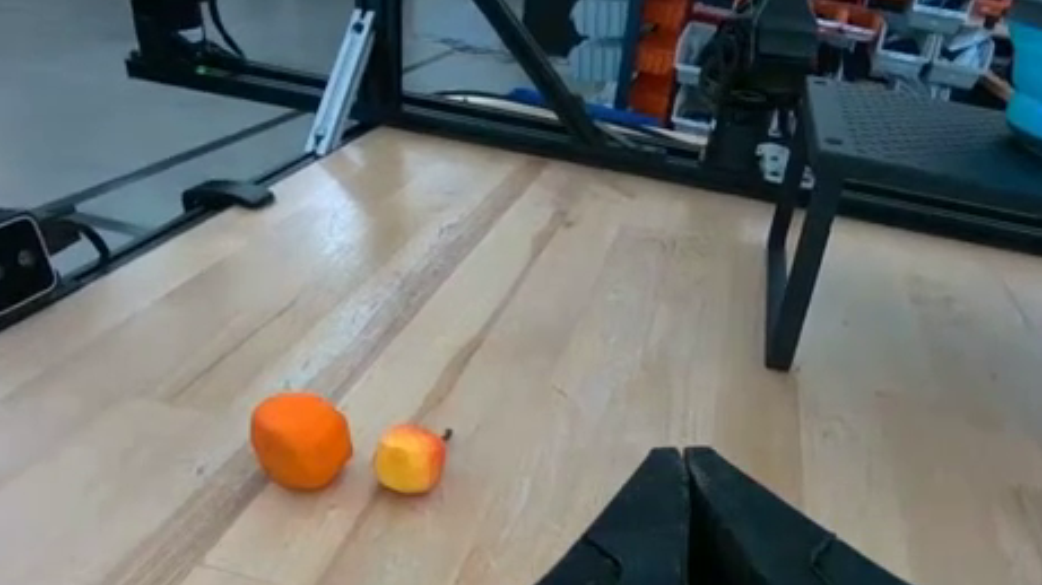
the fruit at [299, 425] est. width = 4.0 cm
